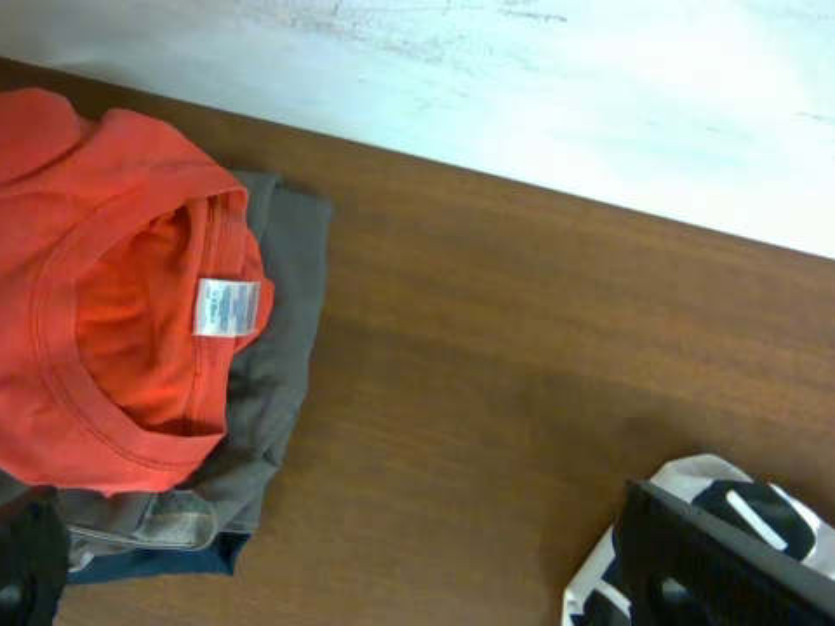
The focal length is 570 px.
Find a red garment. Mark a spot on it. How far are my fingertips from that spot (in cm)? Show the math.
Where the fingertips would meet: pixel (340, 514), depth ≈ 9.5 cm
Red garment: pixel (25, 350), depth ≈ 31.2 cm
Forward = object depth − fingertip depth = 31.2 − 9.5 = 21.7 cm
Right of the fingertips ≈ -17.7 cm
Down from the fingertips ≈ -1.4 cm
Straight-line distance = √(forward² + right² + down²) = √(21.7² + (-17.7)² + (-1.4)²) = 28.0 cm
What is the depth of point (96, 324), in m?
0.330
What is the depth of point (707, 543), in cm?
7.3
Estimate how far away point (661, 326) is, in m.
0.451
